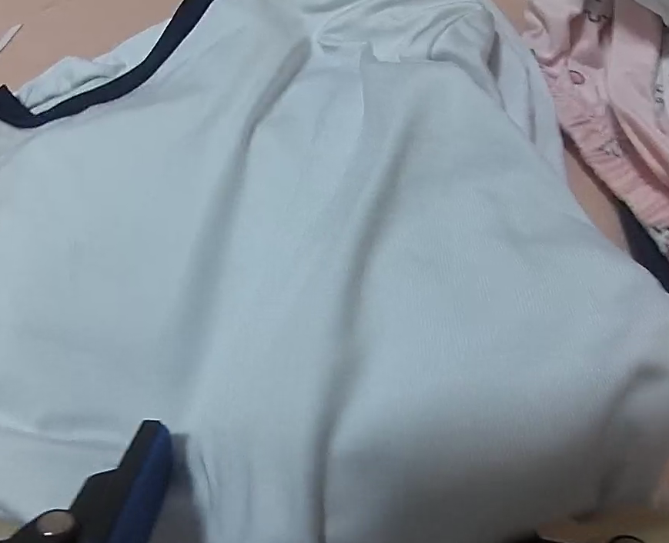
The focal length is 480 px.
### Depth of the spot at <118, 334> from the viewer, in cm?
11.6 cm

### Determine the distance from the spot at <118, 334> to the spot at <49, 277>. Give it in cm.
3.5 cm

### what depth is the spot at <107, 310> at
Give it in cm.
11.9 cm

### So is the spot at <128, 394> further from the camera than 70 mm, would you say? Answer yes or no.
yes

